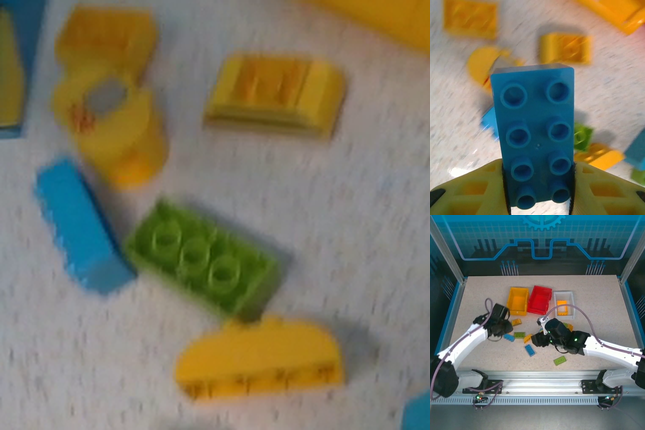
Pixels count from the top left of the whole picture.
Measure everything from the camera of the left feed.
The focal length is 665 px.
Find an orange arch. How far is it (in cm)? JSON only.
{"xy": [259, 359], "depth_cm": 24.8}
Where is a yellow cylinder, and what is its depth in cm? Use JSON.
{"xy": [115, 124], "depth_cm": 31.3}
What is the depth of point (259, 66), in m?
0.32
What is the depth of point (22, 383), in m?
0.31
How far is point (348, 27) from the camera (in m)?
0.33
